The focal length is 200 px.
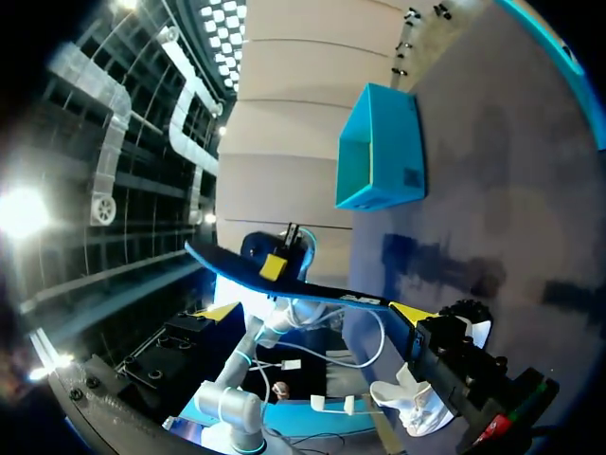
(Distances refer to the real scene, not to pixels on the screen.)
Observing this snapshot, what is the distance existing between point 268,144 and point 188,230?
4.711 meters

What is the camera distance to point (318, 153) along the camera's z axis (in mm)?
1775

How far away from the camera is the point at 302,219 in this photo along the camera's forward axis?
1.960 m

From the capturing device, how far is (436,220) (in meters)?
0.366

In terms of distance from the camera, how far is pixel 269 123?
178.6cm

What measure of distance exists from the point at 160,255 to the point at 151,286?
3.133ft

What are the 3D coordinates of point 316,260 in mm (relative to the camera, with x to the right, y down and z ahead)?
(4, 282, 2093)

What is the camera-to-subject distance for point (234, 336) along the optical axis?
0.092m

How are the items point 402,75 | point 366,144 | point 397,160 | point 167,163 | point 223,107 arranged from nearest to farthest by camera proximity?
point 397,160
point 366,144
point 402,75
point 167,163
point 223,107

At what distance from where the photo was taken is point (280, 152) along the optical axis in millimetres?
1732

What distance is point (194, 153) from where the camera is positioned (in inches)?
166.40

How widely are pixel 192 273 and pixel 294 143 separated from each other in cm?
500.2

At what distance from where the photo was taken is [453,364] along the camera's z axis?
50 millimetres

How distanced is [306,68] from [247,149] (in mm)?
1125

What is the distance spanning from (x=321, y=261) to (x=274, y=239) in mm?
1791

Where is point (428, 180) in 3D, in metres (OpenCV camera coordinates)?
(0.258, -0.121, 0.396)

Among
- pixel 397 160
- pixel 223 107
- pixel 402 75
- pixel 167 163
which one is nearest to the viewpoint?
pixel 397 160

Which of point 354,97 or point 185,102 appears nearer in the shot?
point 354,97

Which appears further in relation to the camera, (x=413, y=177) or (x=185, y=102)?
(x=185, y=102)

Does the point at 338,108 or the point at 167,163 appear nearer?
the point at 338,108

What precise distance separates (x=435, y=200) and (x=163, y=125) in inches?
198.38

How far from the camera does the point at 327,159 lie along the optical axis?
179.6 cm

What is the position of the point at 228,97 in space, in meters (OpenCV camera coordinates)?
(-2.552, -3.962, 4.399)
